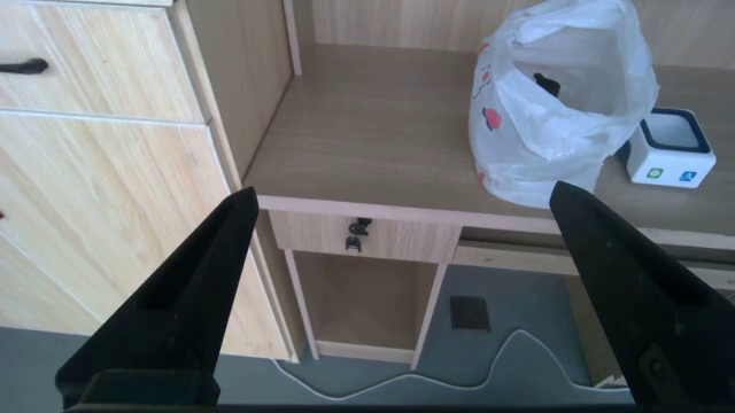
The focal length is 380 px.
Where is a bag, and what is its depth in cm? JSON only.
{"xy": [564, 109], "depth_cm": 39.4}
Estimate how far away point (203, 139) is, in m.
0.46
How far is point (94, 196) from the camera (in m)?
0.56
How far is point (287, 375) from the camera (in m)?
1.02
